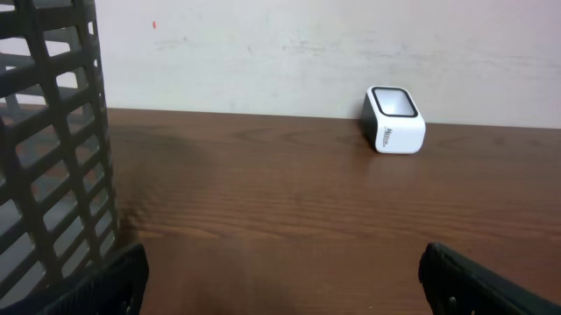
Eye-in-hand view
Query: How far off is the surface at (150, 152) from whoever took this picture? Roughly is fine.
Result: 44 centimeters
Query: Camera-to-surface at (463, 241) range? Roughly is fine.
Result: 34 centimeters
Query: What is the depth value of the surface at (266, 206)? Roughly is fine.
Result: 36 centimeters
Query: Depth of the surface at (363, 119) from the viewer? Roughly is fine.
Result: 57 centimeters
Query: How far off is the surface at (219, 251) from whoever took this picture? Roughly is fine.
Result: 29 centimeters
Query: closer to camera: the surface at (201, 73) or the surface at (401, 303)?
Result: the surface at (401, 303)
